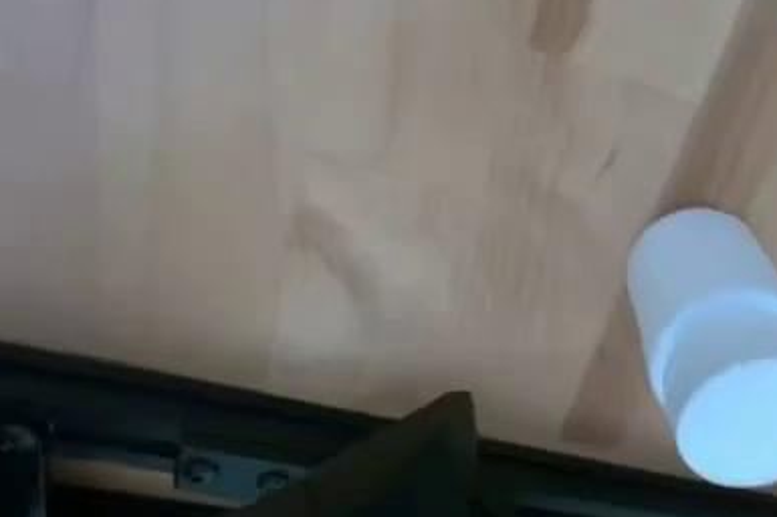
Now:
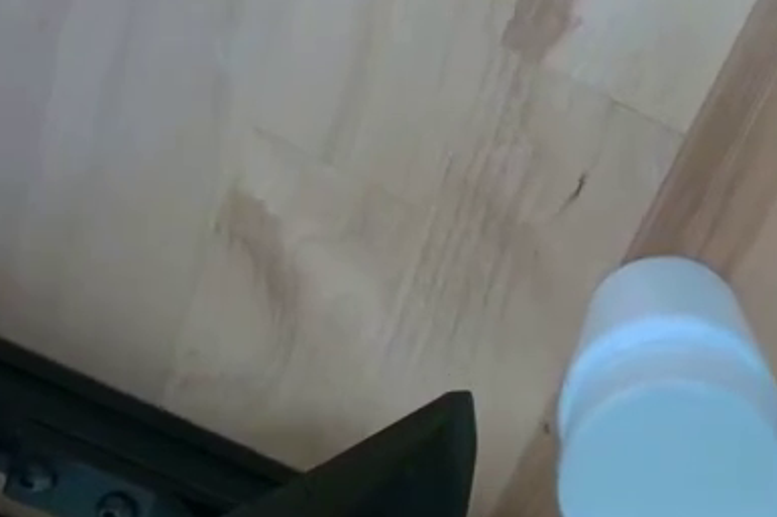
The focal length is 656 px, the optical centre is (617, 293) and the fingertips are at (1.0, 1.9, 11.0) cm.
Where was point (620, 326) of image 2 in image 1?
[683, 303]
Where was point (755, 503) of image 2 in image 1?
out of view
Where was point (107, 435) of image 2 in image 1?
[245, 428]
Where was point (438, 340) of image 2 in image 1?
[503, 304]
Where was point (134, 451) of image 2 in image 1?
[271, 437]
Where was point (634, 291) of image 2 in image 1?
[681, 256]
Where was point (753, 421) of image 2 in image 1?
out of view
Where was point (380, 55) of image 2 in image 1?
[416, 70]
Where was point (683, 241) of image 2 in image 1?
[702, 193]
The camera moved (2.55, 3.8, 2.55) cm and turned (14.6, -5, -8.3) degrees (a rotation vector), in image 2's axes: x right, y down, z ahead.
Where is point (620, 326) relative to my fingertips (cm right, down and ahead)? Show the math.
Same point in image 1: (683, 303)
Lens distortion: small
Without the rotation = (683, 303) rotated by (-14.6, 5, 8.3) degrees = (731, 490)
Parallax in y = 490 − 326 = 164 px
Pixels from centre = 490 − 293 = 197 px
Depth = (focal length × move down − pixels from centre × move ahead) ÷ parallax = (656 × 3.8 − 197 × 2.55) ÷ 164 = (2492.8 − 502.35) ÷ 164 = 1990.45 ÷ 164 = 12.1 cm
Right of the camera = (x − centre x) × depth ÷ focal length = (620 − 617) × 12.1 ÷ 656 = 0.1 cm
Down from the camera = (y − centre y) × depth ÷ focal length = (326 − 293) × 12.1 ÷ 656 = 0.6 cm
Offset = (right, down, depth) − fingertips = (0.1, 0.6, 12.1) − (1.0, 1.9, 11.0) = (-0.9, -1.3, 1.1) cm
Between the fingers? no
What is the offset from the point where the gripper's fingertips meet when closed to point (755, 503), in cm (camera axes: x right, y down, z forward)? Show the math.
Same point in image 1: out of view, so can't triangulate
Depth ≈ 10.1 cm
Right of the camera = (x − centre x) × depth ÷ focal length = (755 − 617) × 10.1 ÷ 656 = 2.1 cm
Down from the camera = (y − centre y) × depth ÷ focal length = (503 − 293) × 10.1 ÷ 656 = 3.2 cm
Offset = (right, down, depth) − fingertips = (2.1, 3.2, 10.1) − (1.0, 1.9, 11.0) = (1.1, 1.3, -0.9) cm
Between the fingers? yes
